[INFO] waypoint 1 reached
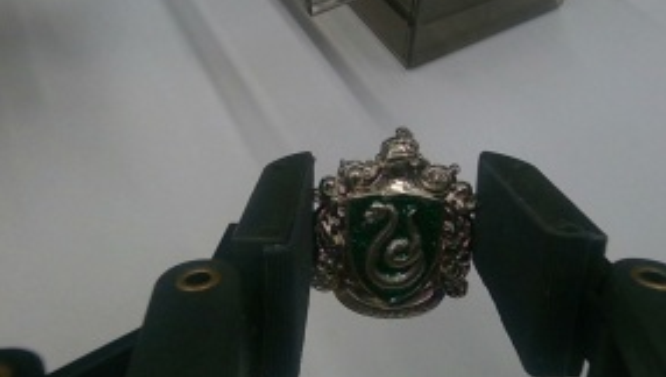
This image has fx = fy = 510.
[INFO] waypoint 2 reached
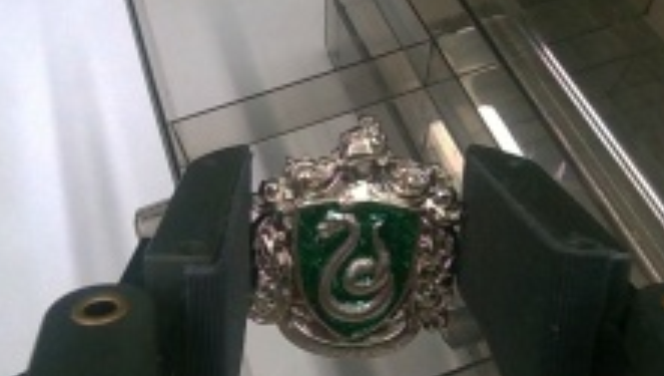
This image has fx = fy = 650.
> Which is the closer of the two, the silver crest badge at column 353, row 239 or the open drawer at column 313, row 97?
That would be the silver crest badge.
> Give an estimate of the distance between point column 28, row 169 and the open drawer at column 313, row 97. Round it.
Best guess: 14 cm.
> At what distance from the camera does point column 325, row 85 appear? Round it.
Roughly 16 cm.
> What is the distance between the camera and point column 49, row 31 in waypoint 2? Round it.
That's 28 cm.
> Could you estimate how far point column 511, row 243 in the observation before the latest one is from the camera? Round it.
8 cm, roughly.
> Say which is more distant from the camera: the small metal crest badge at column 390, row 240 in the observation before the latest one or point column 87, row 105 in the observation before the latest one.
Point column 87, row 105 in the observation before the latest one sits farther back.
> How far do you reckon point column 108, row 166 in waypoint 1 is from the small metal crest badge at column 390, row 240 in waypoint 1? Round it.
It comes to 23 cm.
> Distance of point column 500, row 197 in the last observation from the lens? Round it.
I'd estimate 9 cm.
